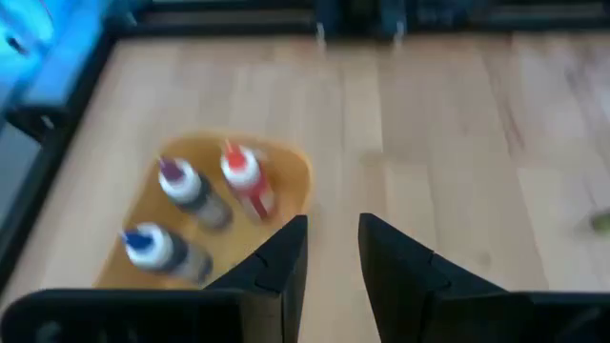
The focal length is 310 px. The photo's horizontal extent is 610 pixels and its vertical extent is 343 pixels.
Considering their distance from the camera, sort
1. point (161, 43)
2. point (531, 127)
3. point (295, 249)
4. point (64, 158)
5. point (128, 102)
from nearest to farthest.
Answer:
1. point (295, 249)
2. point (531, 127)
3. point (64, 158)
4. point (128, 102)
5. point (161, 43)

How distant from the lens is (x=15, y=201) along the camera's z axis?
34.9 cm

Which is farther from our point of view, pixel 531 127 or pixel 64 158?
pixel 64 158

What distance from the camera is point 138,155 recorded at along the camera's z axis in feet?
1.242

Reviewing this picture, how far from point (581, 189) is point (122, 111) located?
55.0 centimetres

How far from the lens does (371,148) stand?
356mm

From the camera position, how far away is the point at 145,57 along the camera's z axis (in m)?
0.460

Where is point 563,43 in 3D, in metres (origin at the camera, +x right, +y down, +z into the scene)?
(0.339, -0.174, 0.404)

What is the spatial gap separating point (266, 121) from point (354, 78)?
0.129 meters

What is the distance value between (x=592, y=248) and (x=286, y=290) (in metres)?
0.357

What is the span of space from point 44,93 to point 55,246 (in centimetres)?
23.5

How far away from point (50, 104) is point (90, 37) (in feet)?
0.522

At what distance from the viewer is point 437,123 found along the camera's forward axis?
14.33 inches

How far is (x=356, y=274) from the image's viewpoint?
29.3cm

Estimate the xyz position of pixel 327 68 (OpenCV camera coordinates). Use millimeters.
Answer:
(27, -145, 420)

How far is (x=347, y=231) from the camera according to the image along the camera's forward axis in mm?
314

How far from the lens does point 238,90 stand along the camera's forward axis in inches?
16.29

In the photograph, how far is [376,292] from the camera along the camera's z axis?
8.4cm

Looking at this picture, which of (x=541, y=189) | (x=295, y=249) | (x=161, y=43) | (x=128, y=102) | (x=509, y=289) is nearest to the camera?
(x=295, y=249)

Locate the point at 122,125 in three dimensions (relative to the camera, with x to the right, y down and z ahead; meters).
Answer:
(-0.244, -0.065, 0.402)

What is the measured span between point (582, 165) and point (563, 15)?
22.3 cm

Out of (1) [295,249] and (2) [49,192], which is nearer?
(1) [295,249]
